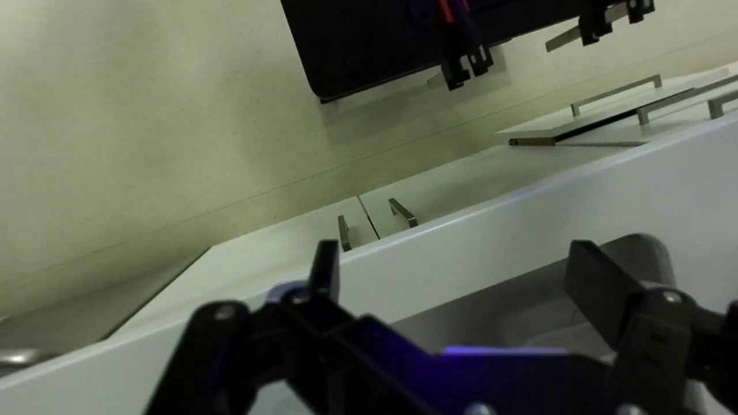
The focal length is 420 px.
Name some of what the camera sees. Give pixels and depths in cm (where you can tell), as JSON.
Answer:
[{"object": "matching door", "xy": [462, 184]}, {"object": "countertop", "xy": [462, 259], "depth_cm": 55.7}]

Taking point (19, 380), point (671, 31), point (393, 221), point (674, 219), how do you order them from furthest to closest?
1. point (671, 31)
2. point (393, 221)
3. point (674, 219)
4. point (19, 380)

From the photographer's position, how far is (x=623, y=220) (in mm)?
578

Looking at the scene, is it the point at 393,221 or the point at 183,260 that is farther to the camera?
the point at 183,260

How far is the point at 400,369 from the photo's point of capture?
8.2 cm

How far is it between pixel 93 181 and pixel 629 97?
1.629m

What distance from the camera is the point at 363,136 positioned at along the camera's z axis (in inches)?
56.89

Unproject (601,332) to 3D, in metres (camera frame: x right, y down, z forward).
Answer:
(0.073, 0.039, 0.135)

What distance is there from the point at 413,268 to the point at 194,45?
1.194 metres

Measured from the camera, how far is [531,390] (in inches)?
3.34

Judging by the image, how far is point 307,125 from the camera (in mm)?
1429

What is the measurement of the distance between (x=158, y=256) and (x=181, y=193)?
0.754 feet

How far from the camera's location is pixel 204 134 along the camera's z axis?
4.624ft

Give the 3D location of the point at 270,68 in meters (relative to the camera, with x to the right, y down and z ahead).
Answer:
(-0.337, -0.462, 1.395)

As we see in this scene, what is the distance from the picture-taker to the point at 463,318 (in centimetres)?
71.7

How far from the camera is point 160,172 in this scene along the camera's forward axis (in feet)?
4.634

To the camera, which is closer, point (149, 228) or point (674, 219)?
point (674, 219)

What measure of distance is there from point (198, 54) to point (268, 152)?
14.94 inches
